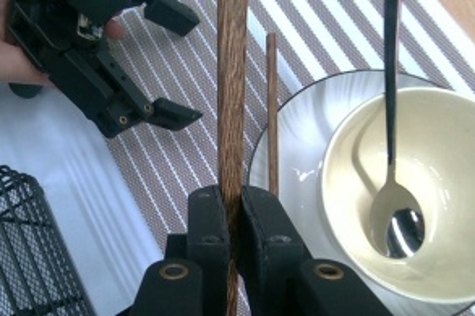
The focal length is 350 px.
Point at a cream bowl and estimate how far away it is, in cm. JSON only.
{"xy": [467, 162], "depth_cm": 22.2}
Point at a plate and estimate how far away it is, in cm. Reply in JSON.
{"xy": [312, 115], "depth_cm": 26.6}
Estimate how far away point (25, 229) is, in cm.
26.8
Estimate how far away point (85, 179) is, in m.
0.284
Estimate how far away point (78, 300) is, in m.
0.262
